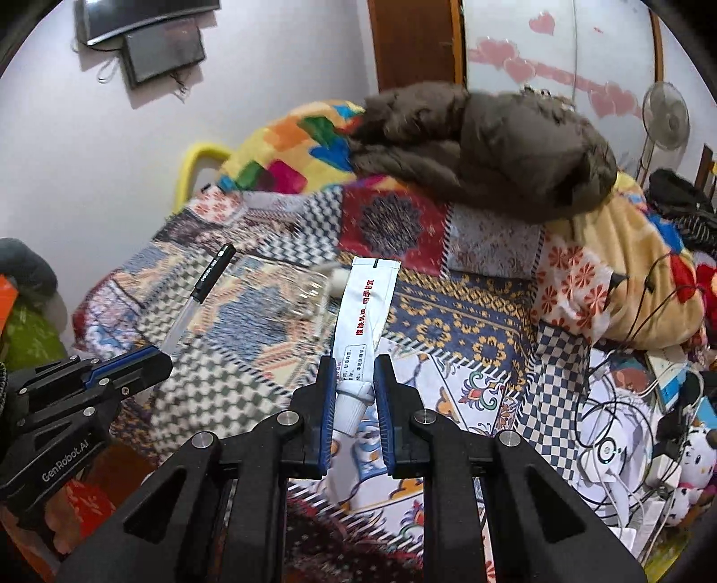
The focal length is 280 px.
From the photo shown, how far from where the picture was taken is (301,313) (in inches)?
14.43

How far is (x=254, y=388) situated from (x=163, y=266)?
0.372 m

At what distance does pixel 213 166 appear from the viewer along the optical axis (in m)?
1.240

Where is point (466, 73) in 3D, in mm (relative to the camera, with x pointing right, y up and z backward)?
(795, 1523, -1301)

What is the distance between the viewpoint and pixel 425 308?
0.344 m

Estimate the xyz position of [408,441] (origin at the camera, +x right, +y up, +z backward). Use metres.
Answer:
(0.017, -0.042, -0.071)

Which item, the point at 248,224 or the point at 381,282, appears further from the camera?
the point at 248,224

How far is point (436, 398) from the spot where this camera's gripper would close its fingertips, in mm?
178

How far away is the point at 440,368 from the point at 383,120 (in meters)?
0.541

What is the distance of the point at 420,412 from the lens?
0.260ft

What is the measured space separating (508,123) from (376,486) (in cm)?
43.0

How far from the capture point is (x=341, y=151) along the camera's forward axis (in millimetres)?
667

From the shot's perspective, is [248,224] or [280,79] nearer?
[248,224]

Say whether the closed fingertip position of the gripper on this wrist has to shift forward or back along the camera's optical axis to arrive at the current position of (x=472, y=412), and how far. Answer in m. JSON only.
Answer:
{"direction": "forward", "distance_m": 0.119}

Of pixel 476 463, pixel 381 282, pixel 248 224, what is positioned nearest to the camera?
pixel 476 463

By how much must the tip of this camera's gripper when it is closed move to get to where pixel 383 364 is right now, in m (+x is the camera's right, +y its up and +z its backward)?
(0.013, 0.009, 0.018)

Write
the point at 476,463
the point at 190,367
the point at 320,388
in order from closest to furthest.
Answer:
the point at 476,463 → the point at 320,388 → the point at 190,367

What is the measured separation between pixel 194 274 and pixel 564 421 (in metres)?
0.671

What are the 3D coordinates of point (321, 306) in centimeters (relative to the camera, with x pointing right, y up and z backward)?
(-3.7, -1.4, -35.7)

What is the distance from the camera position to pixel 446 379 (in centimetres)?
27.8

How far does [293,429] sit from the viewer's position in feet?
0.243

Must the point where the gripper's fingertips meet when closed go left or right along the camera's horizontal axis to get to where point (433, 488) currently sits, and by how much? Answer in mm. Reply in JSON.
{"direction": "right", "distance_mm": 19}

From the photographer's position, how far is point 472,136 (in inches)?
12.02

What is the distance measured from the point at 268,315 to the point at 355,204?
258mm

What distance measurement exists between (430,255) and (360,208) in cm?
15.4

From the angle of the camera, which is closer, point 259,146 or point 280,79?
point 259,146

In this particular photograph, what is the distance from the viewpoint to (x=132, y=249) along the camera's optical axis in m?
0.989
